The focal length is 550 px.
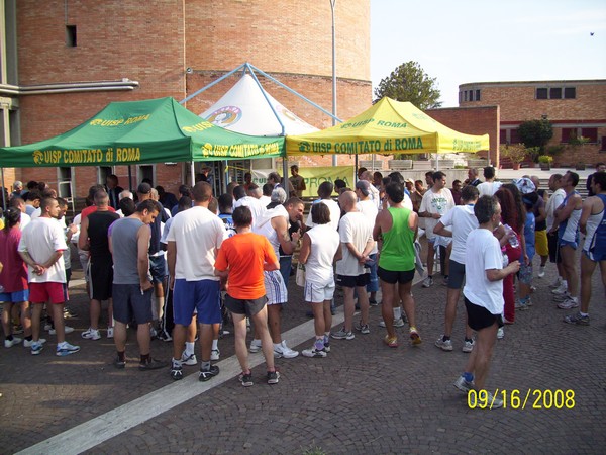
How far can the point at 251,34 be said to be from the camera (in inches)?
917

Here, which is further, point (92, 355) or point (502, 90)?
point (502, 90)

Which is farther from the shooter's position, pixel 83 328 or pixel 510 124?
pixel 510 124

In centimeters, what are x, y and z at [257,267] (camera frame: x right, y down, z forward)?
(-46, 40, 549)

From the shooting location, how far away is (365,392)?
17.7ft

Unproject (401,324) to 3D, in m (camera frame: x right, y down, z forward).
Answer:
(1.33, 1.30, 7.45)

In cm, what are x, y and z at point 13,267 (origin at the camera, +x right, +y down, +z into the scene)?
(-361, 50, 688)

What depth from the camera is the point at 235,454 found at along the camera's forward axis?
4.34 m

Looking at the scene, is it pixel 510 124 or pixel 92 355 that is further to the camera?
pixel 510 124

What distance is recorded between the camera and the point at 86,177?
22.0m

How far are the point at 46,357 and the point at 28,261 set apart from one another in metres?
1.18

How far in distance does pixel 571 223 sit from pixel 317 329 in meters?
4.25

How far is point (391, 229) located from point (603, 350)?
2.83 m

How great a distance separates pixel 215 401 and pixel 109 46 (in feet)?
64.6

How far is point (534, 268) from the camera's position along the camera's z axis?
432 inches

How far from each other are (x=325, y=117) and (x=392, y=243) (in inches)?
785

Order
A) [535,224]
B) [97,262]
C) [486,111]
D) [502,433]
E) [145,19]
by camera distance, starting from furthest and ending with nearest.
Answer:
[486,111] > [145,19] > [535,224] > [97,262] > [502,433]

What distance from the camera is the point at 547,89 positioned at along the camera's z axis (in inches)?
1933

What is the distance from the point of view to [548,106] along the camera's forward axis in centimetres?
4891

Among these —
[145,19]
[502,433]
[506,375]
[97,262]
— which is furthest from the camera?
[145,19]

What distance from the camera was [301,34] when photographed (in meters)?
24.5

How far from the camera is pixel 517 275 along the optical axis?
9102mm

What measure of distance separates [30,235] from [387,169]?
83.0ft
